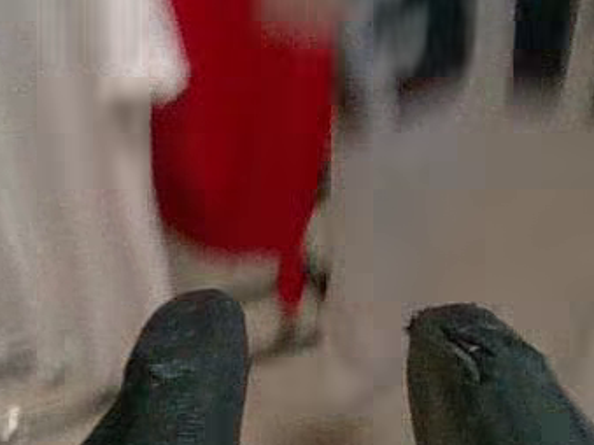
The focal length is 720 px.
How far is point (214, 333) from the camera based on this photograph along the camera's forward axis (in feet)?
0.26

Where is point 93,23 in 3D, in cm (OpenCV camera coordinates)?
(-18.2, -17.7, 64.3)

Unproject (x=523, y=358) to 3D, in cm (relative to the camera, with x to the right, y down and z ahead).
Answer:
(2.4, 1.5, 7.7)

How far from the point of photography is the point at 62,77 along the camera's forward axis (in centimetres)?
71.2

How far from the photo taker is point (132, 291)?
0.85 m

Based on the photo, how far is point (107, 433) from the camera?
0.07 m

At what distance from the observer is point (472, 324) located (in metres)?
0.08

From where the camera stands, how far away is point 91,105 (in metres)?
0.72

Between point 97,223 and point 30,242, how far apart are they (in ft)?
0.41

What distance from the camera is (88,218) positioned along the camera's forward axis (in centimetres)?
80.7

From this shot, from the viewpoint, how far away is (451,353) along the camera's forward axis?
0.08 metres

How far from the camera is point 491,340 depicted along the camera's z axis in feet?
0.26

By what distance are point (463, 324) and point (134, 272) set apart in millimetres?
778

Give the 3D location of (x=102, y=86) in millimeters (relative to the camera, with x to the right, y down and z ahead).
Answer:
(-182, -126, 668)
